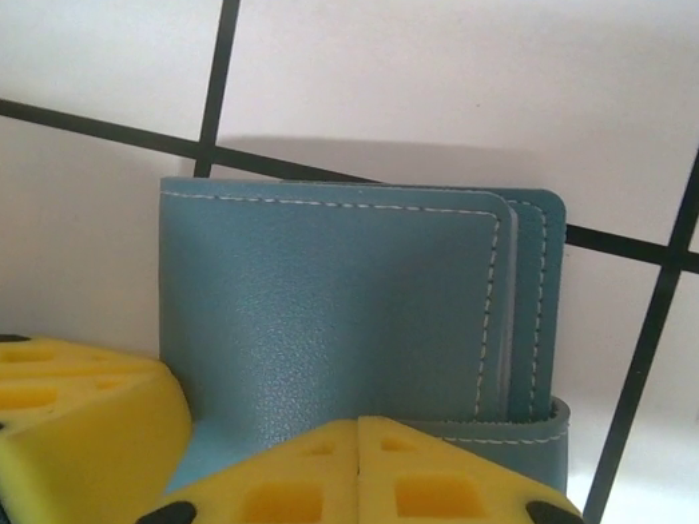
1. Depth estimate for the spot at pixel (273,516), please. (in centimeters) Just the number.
7.2
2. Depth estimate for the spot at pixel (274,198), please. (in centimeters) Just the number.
10.1
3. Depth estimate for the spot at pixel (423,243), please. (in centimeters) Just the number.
9.6
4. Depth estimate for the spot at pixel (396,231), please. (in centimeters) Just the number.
9.7
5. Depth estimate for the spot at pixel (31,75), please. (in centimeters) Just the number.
12.2
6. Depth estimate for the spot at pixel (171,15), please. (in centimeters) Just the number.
11.4
